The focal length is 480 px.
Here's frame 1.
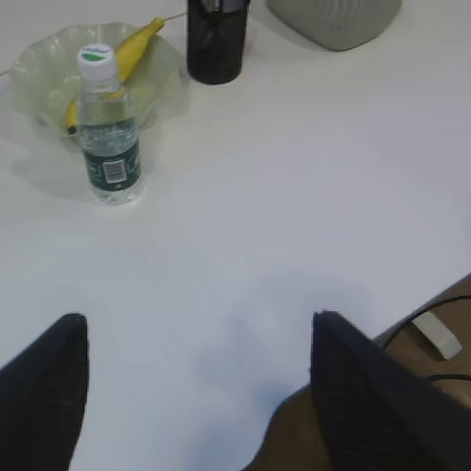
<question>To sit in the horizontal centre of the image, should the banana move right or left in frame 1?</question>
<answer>right</answer>
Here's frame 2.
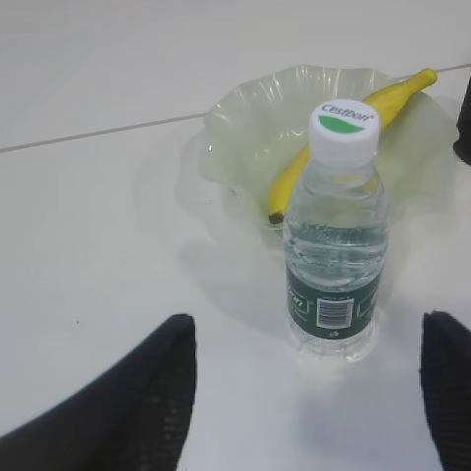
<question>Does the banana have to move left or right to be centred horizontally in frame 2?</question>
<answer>left</answer>
